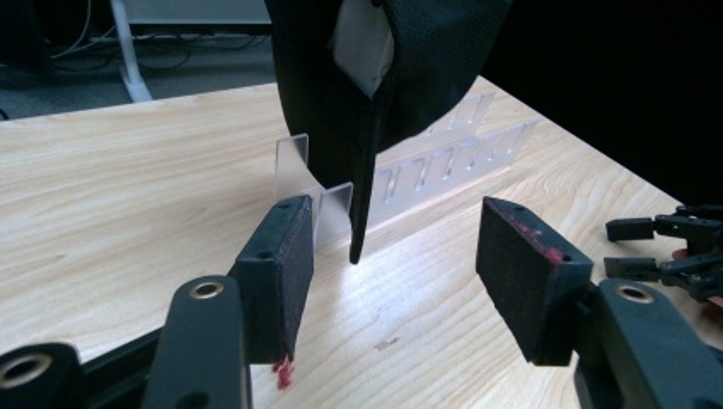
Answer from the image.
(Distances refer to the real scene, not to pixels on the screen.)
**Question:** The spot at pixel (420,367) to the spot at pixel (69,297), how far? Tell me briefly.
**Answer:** It's about 237 millimeters.

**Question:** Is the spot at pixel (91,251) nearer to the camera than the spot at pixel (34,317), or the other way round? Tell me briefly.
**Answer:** The spot at pixel (34,317) is nearer.

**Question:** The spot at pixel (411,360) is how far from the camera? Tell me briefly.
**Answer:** 257 millimeters, roughly.

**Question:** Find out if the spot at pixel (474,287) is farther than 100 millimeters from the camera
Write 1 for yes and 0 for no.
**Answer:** 1

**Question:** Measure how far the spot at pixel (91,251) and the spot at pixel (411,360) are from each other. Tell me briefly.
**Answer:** Just about 241 millimeters.

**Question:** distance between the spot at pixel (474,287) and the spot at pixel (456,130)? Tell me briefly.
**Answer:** ~226 millimeters

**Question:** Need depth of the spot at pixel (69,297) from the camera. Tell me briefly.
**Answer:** It's about 237 millimeters away.

